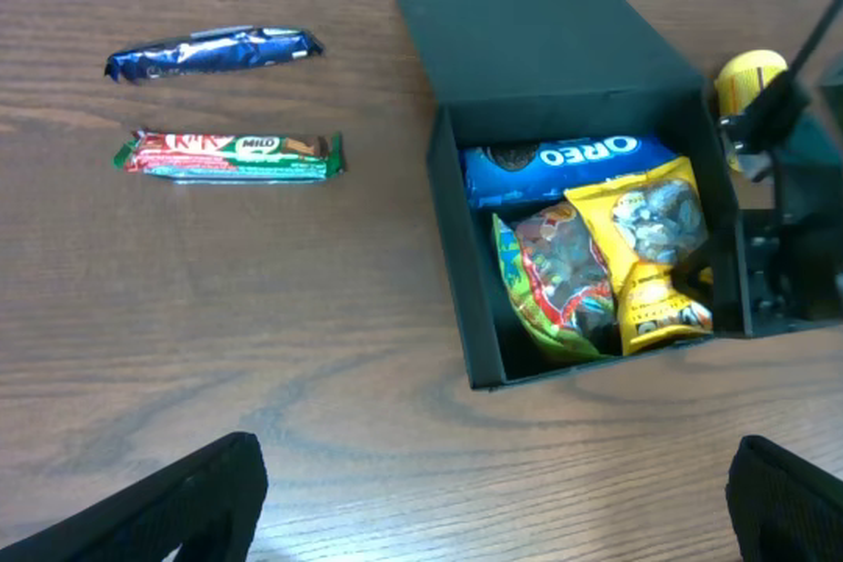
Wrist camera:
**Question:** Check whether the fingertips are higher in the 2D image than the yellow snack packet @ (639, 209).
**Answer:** No

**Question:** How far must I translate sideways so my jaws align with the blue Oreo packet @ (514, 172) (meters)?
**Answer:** Right 0.015 m

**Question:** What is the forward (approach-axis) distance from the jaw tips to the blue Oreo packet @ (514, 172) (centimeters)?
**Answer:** Roughly 28.5 cm

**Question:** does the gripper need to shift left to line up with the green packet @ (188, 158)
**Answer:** Yes

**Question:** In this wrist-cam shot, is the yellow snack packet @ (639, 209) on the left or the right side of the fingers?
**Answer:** Right

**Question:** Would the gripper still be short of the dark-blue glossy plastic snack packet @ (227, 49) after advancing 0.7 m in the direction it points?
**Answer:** No

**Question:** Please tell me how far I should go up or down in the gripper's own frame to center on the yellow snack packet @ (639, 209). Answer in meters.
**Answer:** Down 0.040 m

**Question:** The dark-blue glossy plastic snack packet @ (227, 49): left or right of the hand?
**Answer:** Left

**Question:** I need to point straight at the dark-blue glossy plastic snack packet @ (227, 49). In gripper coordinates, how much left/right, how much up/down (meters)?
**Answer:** Left 0.187 m; up 0.064 m

